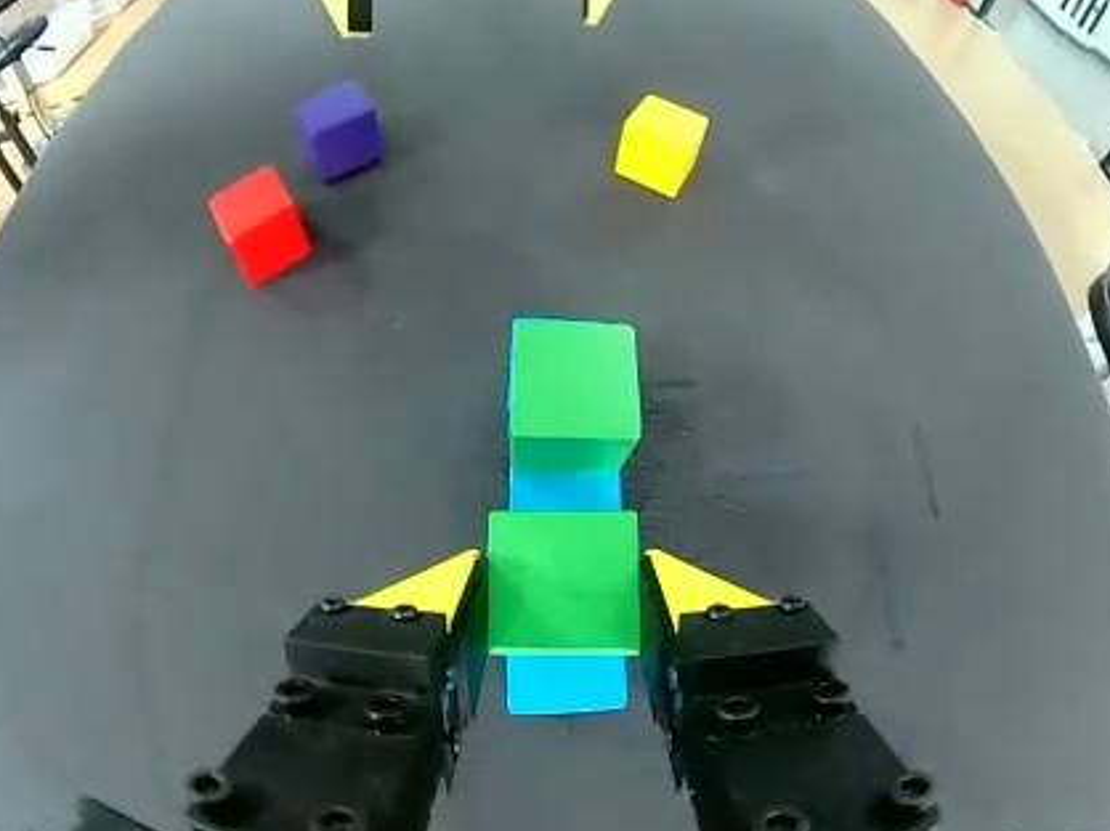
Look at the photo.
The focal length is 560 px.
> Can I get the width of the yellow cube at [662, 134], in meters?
0.04 meters
